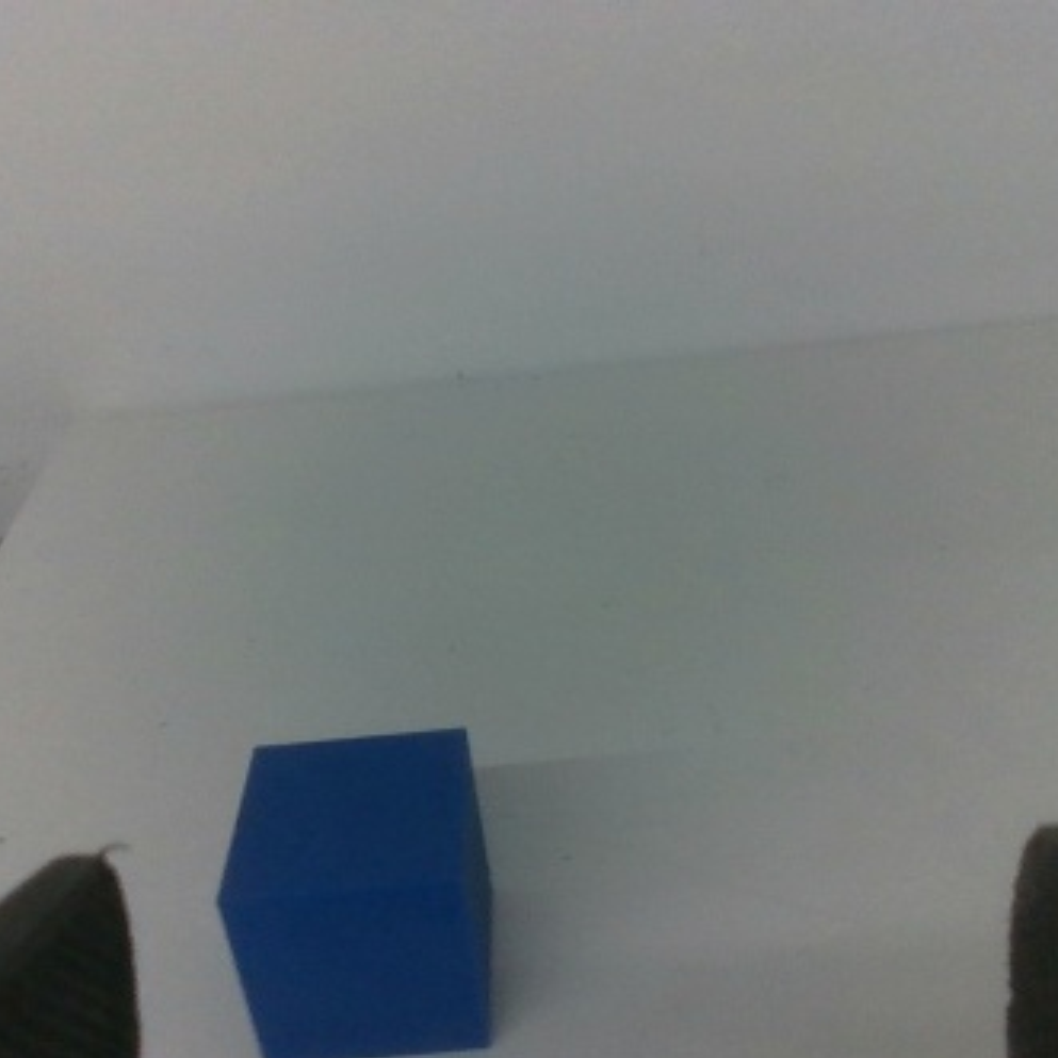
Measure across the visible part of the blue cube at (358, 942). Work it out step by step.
Actual size ≈ 6.8 cm
Edges: (339, 738), (369, 1057)
Size in the image = √((369 - 339)² + (1057 - 738)²) = 320 px
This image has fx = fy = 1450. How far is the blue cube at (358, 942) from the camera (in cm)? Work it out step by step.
Depth = focal length · actual size / size in the image = 1450 · 6.8 / 320 = 30.8 cm
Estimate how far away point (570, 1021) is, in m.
0.320
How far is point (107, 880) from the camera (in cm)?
11.3
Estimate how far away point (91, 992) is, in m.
0.109
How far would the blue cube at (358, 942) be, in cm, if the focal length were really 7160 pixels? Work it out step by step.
Depth = focal length · actual size / size in the image = 7160 · 6.8 / 320 = 152.2 cm
